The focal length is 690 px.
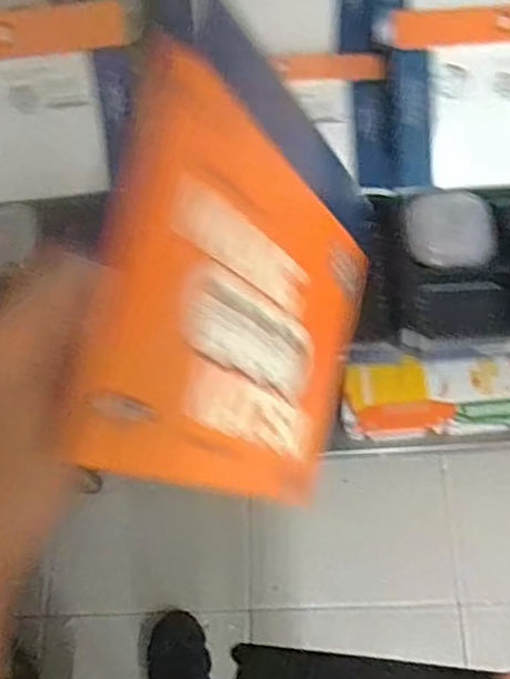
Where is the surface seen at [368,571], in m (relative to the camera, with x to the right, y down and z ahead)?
(0.218, 0.449, 1.308)

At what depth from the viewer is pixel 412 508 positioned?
1.327 metres

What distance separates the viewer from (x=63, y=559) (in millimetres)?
1253

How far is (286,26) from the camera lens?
0.727 m

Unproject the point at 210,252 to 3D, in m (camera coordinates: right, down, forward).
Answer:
(-0.020, -0.039, 0.310)

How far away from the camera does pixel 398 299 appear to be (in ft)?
2.204

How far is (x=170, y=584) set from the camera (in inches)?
49.96

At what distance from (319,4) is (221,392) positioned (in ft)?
1.759

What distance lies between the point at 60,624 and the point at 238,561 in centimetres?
33.6

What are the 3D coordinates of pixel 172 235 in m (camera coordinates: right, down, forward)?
(-0.034, -0.043, 0.289)

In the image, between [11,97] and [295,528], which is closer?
[11,97]

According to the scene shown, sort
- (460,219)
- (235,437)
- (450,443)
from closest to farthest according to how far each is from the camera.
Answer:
(235,437) < (460,219) < (450,443)

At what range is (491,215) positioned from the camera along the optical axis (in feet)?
2.190

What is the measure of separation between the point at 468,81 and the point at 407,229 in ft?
0.516

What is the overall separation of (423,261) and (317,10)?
284 mm

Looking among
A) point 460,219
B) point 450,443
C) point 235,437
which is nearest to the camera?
point 235,437

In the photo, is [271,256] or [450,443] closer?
[271,256]

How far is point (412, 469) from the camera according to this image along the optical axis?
133.7 centimetres

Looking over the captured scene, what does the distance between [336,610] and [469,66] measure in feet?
3.251

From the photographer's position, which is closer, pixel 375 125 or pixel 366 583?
pixel 375 125

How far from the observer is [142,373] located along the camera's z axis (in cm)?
28.4

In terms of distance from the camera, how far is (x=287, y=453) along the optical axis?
38.5 centimetres

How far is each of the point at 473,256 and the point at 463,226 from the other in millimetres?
31
